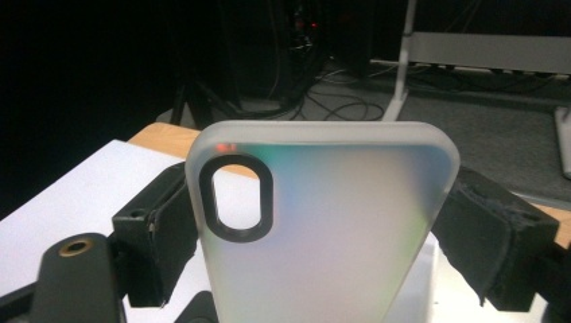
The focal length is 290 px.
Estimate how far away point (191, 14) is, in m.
1.300
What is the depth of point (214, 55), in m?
1.414
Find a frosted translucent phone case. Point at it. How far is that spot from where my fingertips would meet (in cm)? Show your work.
Where the fingertips would meet: pixel (308, 178), depth ~ 11.2 cm
Frosted translucent phone case: pixel (323, 228), depth ~ 7.9 cm
Forward = object depth - fingertip depth = 7.9 - 11.2 = -3.3 cm
Right of the fingertips ~ 0.2 cm
Down from the fingertips ~ 1.2 cm
Total distance = sqrt(forward**2 + right**2 + down**2) = sqrt((-3.3)**2 + 0.2**2 + 1.2**2) = 3.5 cm
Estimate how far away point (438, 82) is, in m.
1.772
